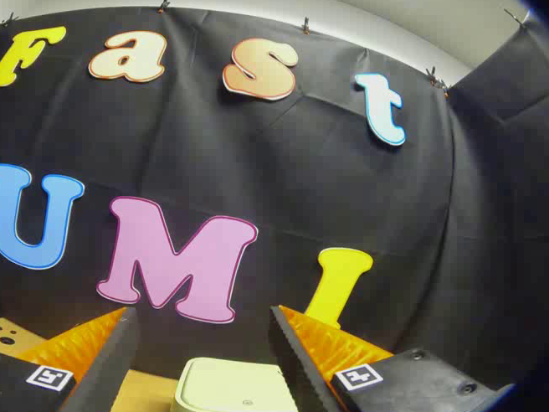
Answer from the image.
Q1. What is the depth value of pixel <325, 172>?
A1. That's 67.1 centimeters.

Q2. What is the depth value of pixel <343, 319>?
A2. That's 67.6 centimeters.

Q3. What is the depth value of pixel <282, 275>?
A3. That's 63.6 centimeters.

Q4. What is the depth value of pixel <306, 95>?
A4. That's 69.2 centimeters.

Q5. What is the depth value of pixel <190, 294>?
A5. That's 58.8 centimeters.

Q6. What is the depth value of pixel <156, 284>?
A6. That's 57.0 centimeters.

